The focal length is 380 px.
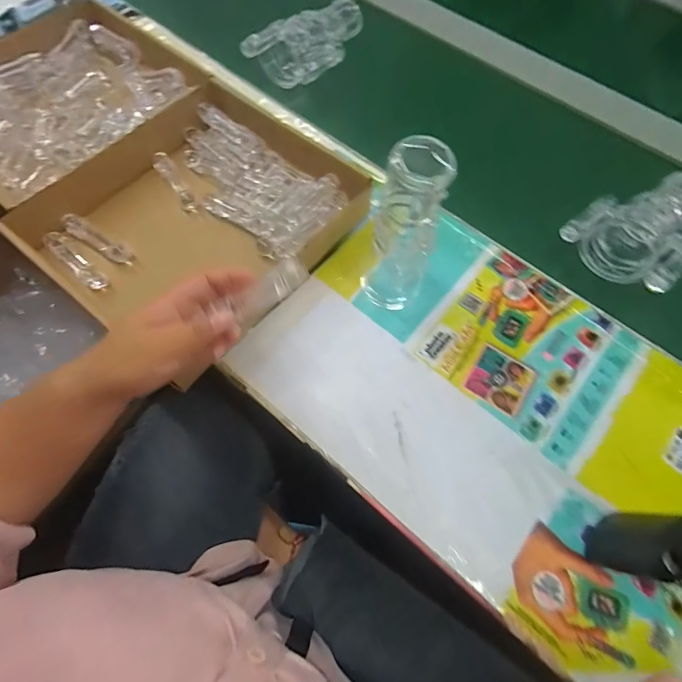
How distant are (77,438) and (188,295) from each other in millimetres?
153

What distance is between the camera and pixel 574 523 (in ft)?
1.187

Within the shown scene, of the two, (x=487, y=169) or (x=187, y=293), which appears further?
(x=487, y=169)

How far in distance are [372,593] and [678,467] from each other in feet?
1.192

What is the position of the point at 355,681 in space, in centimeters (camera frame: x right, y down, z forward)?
(1.6, 37.1, 41.5)

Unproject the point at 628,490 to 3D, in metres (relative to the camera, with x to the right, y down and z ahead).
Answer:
(0.280, 0.146, 0.372)

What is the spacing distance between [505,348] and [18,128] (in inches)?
26.76

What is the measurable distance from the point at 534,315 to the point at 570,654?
1.041ft

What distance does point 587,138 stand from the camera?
561 mm

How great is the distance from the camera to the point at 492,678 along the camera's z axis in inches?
14.66

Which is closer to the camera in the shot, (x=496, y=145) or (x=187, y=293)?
(x=187, y=293)

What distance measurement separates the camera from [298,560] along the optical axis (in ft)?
1.647

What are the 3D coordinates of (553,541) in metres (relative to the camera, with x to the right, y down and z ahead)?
(0.196, 0.186, 0.354)

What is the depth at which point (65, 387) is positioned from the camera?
28.9 cm

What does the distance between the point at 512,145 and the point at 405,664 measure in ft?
2.323

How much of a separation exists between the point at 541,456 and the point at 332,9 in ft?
2.274

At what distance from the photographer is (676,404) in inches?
16.09

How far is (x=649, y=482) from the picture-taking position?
37.5 centimetres

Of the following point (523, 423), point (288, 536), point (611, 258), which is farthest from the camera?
point (288, 536)

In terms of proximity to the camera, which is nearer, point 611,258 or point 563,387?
point 563,387

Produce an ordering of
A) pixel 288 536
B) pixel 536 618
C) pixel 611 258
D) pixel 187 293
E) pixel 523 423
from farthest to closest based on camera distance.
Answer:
pixel 288 536
pixel 611 258
pixel 523 423
pixel 536 618
pixel 187 293

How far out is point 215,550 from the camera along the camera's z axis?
0.430 metres

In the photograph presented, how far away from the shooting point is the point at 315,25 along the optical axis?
56.8cm
